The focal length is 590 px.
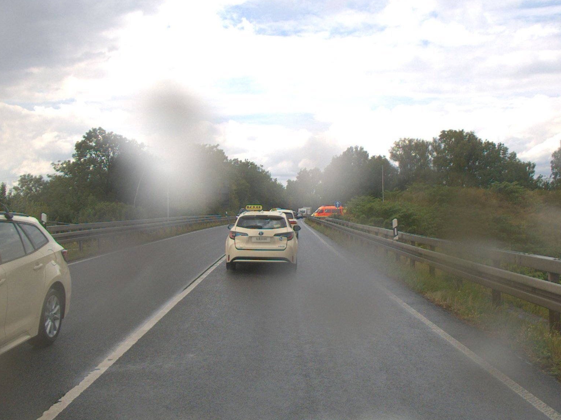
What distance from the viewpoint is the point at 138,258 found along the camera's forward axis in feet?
58.3

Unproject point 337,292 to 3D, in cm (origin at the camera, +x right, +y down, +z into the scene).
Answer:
(106, 147, 1105)

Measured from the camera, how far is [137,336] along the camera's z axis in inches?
277

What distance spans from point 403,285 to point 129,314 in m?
5.88

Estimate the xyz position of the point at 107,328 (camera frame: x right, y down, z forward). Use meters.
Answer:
(-2.16, 1.42, 7.38)

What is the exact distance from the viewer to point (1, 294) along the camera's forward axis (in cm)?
526

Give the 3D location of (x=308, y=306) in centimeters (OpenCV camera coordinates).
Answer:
(44, 145, 924)

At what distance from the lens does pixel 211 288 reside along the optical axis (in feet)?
36.3

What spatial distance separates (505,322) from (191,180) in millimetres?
63999

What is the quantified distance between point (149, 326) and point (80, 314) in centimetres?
86

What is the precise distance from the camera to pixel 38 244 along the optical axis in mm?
6330

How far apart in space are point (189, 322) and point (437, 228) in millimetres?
38338

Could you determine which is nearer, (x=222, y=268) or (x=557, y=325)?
(x=557, y=325)

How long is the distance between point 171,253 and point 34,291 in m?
13.6

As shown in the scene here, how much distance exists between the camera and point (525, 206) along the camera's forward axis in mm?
70602

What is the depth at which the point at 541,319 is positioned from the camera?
25.8 feet

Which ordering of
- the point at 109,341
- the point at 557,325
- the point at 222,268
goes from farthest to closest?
the point at 222,268 → the point at 557,325 → the point at 109,341

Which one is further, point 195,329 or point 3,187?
point 3,187

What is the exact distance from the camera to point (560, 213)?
70.3m

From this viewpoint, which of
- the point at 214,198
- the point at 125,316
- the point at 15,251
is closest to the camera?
the point at 15,251

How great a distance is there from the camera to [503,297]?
9234 millimetres

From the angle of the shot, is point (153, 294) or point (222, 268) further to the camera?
point (222, 268)

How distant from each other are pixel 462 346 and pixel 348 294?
13.8 feet
